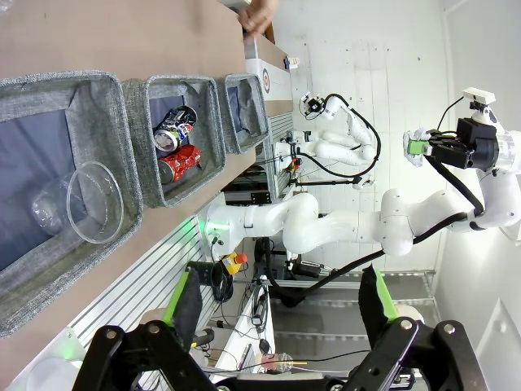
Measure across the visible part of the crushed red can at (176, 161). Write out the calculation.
True size ~ 4.6 cm
Opposite edges: (173, 154), (184, 174)
Size in pixels = sqrt((184 - 173)**2 + (174 - 154)**2) = 23 px
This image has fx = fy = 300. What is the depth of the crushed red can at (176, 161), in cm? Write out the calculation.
Depth = focal length * true size / size in pixels = 300 * 4.6 / 23 = 60.0 cm
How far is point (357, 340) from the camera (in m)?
2.952
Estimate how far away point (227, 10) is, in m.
0.871
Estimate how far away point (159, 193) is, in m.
0.448
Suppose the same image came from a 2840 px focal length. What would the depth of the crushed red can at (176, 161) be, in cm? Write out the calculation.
Depth = focal length * true size / size in pixels = 2840 * 4.6 / 23 = 568.0 cm
